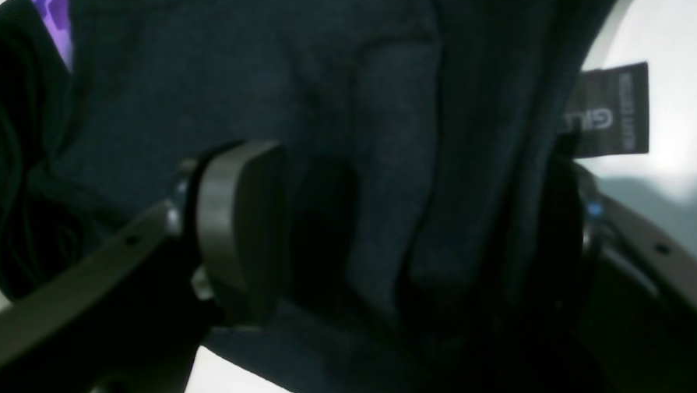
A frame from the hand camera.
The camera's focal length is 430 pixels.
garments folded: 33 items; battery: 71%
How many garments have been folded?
33 items have been folded.
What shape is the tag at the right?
Roughly rectangular
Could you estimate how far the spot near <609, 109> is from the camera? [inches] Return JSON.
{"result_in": 4}
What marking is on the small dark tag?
The tag has a pale, curved printed mark on it.
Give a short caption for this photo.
Gripper close up on dark fabric
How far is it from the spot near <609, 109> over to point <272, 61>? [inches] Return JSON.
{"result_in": 4}
